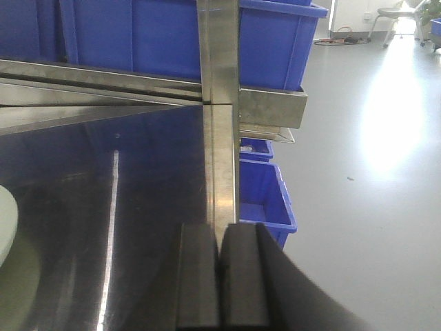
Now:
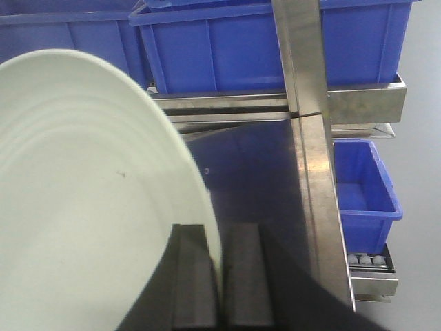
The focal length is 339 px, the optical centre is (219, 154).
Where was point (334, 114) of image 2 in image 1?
[243, 112]
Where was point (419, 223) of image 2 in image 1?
[311, 247]
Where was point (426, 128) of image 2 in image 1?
[323, 166]
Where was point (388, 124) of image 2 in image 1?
[289, 130]
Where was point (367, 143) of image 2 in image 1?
[273, 166]
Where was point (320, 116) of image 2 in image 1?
[230, 107]
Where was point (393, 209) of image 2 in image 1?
[289, 223]
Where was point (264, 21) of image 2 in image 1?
[188, 8]
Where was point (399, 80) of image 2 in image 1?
[302, 90]
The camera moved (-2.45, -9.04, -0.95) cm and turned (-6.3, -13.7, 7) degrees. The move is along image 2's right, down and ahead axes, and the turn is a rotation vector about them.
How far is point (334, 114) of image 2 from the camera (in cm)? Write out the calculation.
In image 1: (243, 112)
Lens distortion: small
Without the rotation = (243, 112) rotated by (6.3, 13.7, -7) degrees = (321, 63)
Shift in y = 63 - 114 = -51 px
Pixels from centre = 63 - 154 = -91 px
Depth = (focal length * move down - pixels from centre * move ahead) / shift = (339 * (-9.04) - (-91) * (-0.95)) / (-51) = (-3064.56 - 86.45) / (-51) = -3151.01 / (-51) = 61.8 cm
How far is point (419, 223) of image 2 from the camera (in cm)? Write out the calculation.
In image 1: (311, 247)
Lens distortion: small
Without the rotation = (311, 247) rotated by (6.3, 13.7, -7) degrees = (412, 197)
Shift in y = 197 - 223 = -26 px
Pixels from centre = 197 - 154 = 43 px
Depth = (focal length * move down - pixels from centre * move ahead) / shift = (339 * (-9.04) - 43 * (-0.95)) / (-26) = (-3064.56 - (-40.85)) / (-26) = -3023.71 / (-26) = 116.3 cm
